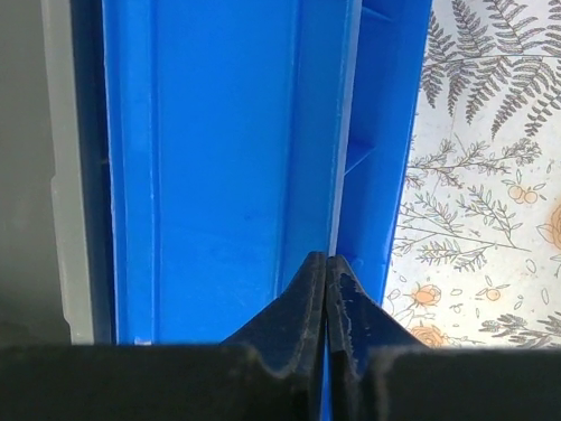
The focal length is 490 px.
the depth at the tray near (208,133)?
Estimated at 6.2 in.

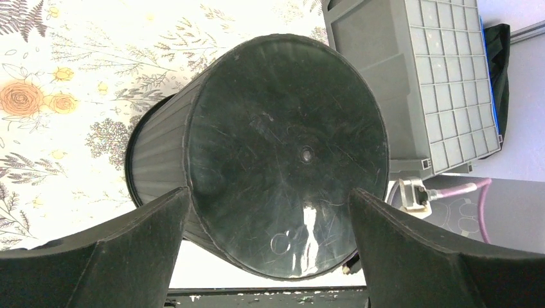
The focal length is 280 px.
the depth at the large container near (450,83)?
Estimated at 20.0 in.

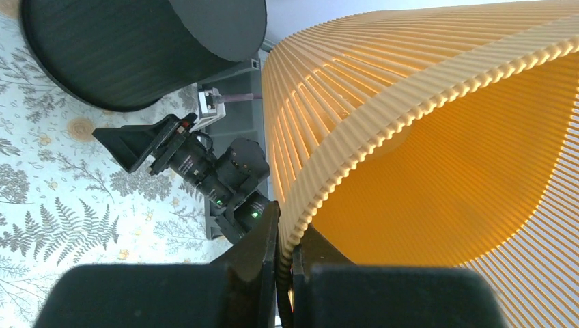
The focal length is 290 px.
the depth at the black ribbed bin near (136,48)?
Estimated at 13.9 in.

